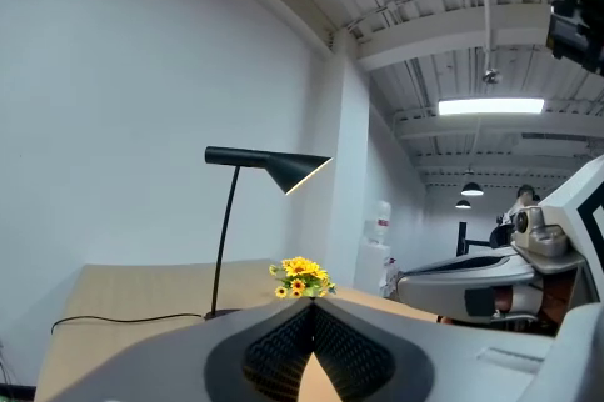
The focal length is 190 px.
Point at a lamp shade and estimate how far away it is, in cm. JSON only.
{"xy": [473, 189], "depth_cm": 331.9}
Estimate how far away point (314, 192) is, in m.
1.398
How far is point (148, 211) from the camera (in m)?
0.658
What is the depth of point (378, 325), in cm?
7.1
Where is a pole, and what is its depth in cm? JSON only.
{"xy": [236, 166], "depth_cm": 43.1}
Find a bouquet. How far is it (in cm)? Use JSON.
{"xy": [300, 285], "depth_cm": 48.0}
